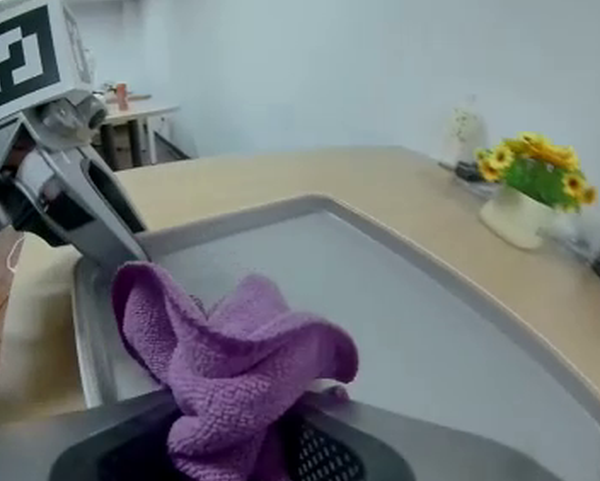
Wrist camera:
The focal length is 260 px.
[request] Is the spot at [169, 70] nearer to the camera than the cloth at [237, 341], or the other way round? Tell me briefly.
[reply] That's the cloth at [237, 341].
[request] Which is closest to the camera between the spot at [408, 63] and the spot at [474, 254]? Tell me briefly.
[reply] The spot at [474, 254], it seems.
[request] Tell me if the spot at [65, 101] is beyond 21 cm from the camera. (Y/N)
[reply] N.
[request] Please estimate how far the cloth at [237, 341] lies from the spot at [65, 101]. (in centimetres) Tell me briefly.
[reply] Around 16.4 cm, point to point.
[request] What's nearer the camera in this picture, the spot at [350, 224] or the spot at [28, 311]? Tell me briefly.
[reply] The spot at [28, 311] is nearer the lens.
